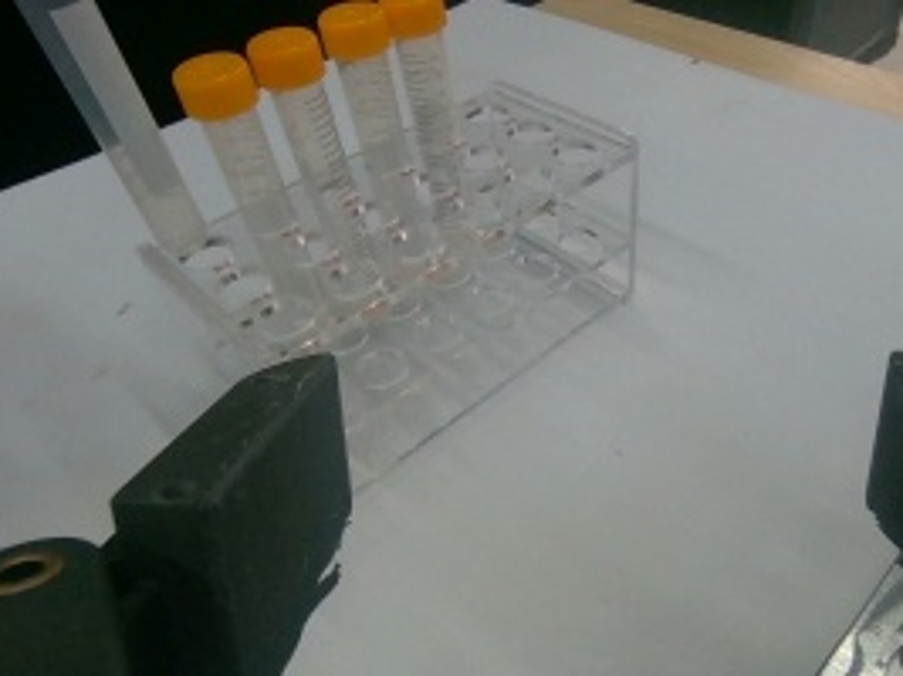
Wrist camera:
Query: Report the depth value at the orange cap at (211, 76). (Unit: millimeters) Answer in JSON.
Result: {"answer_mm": 203}
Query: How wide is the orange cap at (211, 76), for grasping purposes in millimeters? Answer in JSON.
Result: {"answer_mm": 20}
